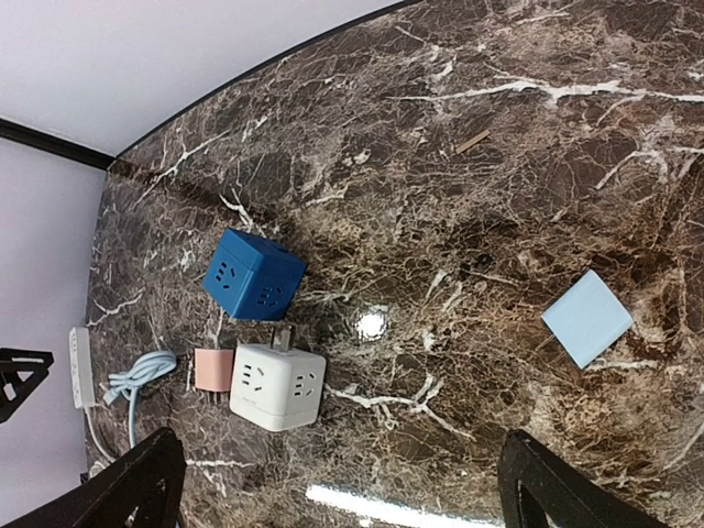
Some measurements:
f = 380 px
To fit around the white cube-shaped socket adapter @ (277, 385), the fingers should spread 7 centimetres.
